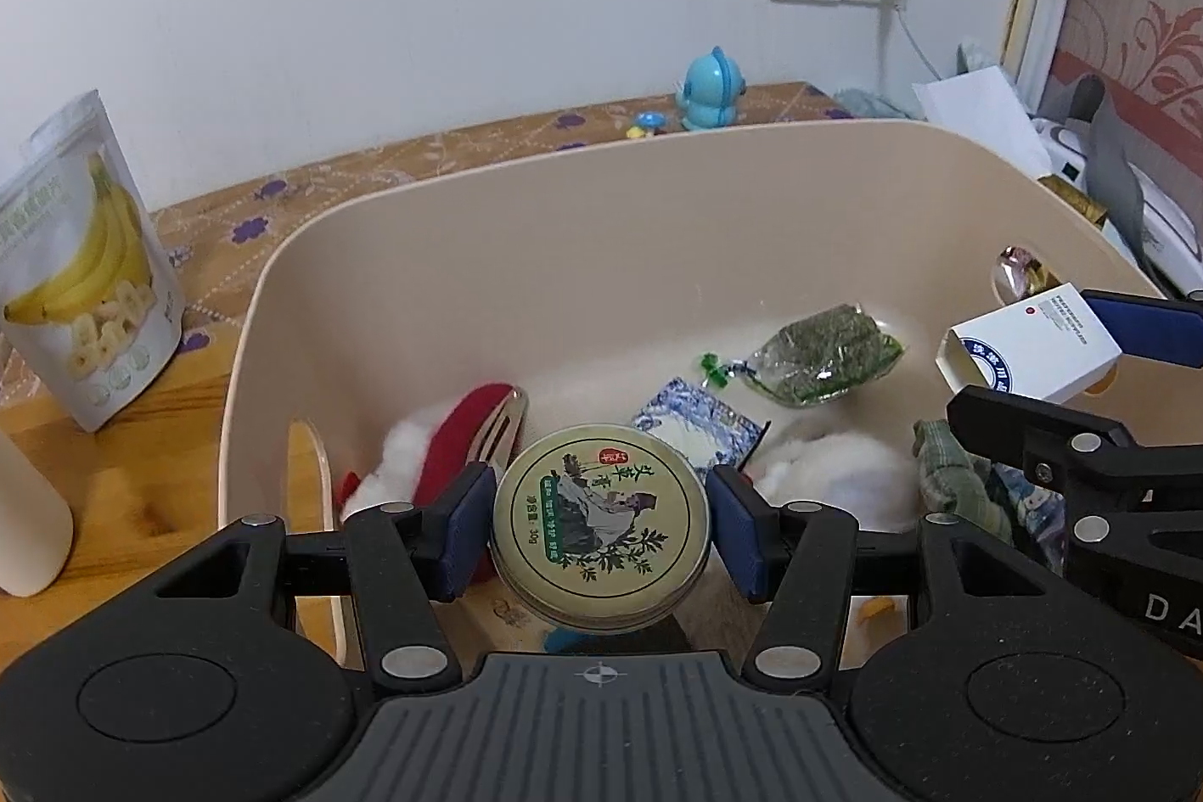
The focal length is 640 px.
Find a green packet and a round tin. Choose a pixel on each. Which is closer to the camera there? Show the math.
Green packet: pixel (827, 355), depth: about 26.8 cm
Round tin: pixel (601, 531), depth: about 12.8 cm
Comparison: 12.8 < 26.8
Closer to the camera: round tin
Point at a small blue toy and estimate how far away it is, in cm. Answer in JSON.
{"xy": [714, 82], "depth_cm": 43.6}
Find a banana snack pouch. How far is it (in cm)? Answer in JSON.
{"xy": [63, 251], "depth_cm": 22.8}
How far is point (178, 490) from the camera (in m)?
0.243
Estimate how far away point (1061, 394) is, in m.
0.136
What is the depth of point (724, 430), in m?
0.241
